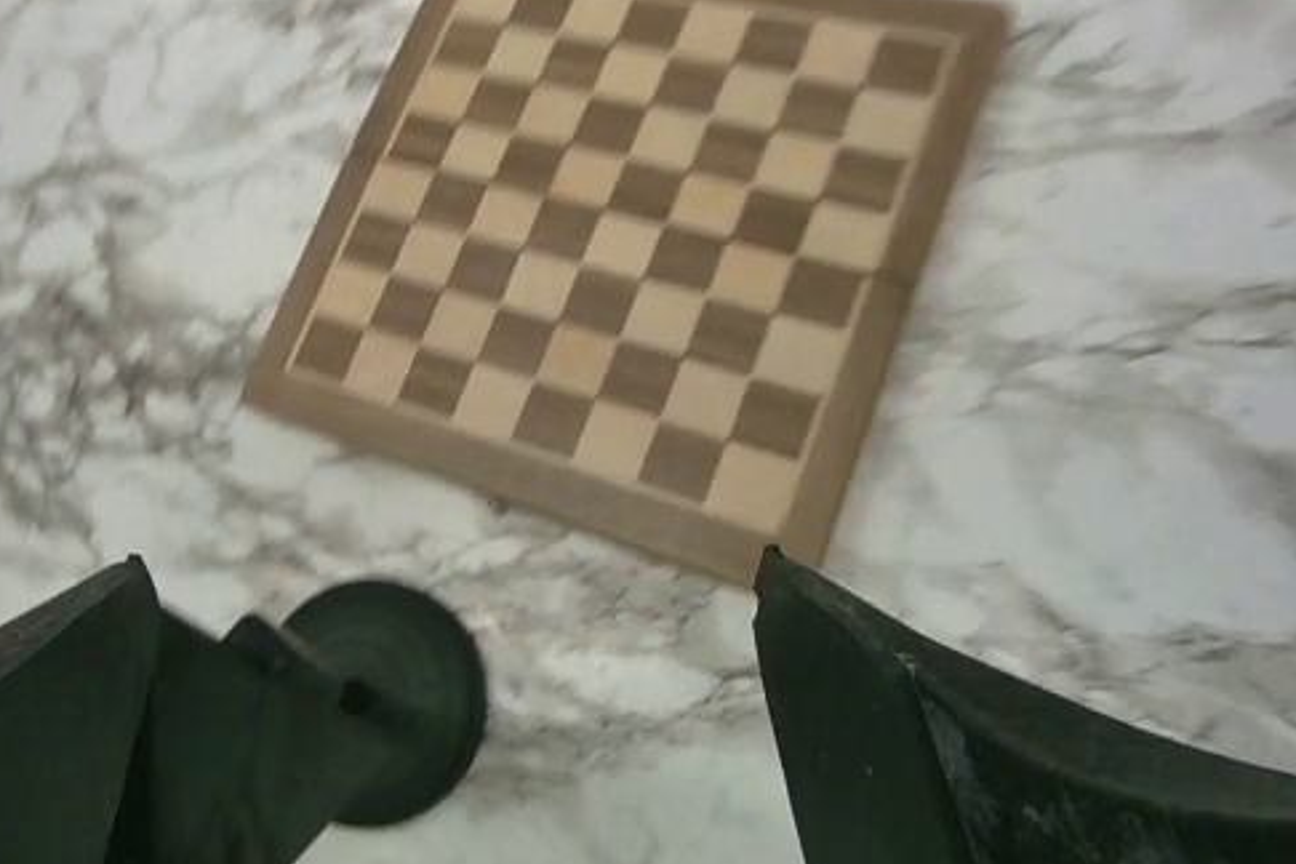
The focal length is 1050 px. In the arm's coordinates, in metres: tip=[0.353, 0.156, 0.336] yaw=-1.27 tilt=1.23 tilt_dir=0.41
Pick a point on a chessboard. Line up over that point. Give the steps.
Chessboard: at (604, 284)
Where the gripper would land: (707, 735)
Offset right in the picture ≈ -0.028 m
Offset up in the picture ≈ 0.199 m
Picture right, in the arm's axes = (cos(yaw), sin(yaw)) = (cos(-1.27), sin(-1.27)) = (0.296, -0.955)
Picture up, in the arm's axes = (-sin(yaw), cos(yaw)) = (0.955, 0.296)
Move = offset right × picture right + offset up × picture up = -0.028 × (0.296, -0.955) + 0.199 × (0.955, 0.296) = (0.182, 0.086) m
Target = tip + move = (0.353, 0.156) + (0.182, 0.086) = (0.535, 0.242) m
Distance to move = √(0.182² + 0.086²) = 0.201 m
Already lined up (within 0.02 m)? 0.201 ≥ 0.02, so no
